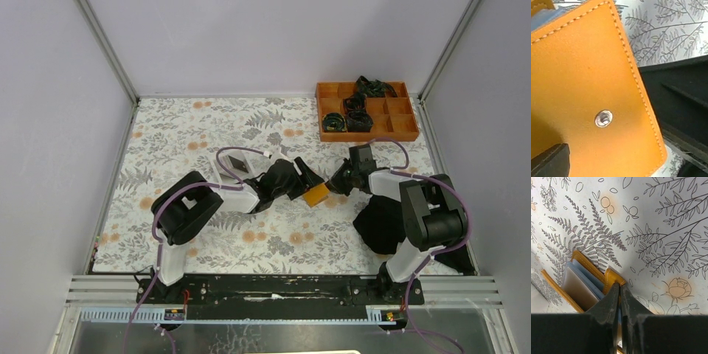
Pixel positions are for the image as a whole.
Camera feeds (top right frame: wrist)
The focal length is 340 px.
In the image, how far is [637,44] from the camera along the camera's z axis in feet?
0.754

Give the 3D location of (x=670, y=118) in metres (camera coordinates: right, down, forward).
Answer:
(0.029, 0.017, 0.186)

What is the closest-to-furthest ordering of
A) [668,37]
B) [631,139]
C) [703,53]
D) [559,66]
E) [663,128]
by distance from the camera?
[559,66]
[631,139]
[663,128]
[668,37]
[703,53]

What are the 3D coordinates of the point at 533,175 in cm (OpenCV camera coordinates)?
(-2.7, 2.7, 10.5)

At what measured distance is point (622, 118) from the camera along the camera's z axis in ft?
0.482

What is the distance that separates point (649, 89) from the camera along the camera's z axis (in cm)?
19.3

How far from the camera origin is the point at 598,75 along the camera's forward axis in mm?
135

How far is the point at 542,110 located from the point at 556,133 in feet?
0.039

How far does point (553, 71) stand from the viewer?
126 mm

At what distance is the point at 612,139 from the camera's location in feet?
0.487

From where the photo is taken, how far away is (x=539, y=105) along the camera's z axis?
0.129 m

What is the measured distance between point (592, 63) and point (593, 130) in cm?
3.0

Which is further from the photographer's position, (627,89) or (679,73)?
(679,73)

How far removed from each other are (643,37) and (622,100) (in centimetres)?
10.0

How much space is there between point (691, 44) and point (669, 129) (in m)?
0.131

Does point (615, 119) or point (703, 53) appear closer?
point (615, 119)

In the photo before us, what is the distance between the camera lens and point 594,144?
146mm
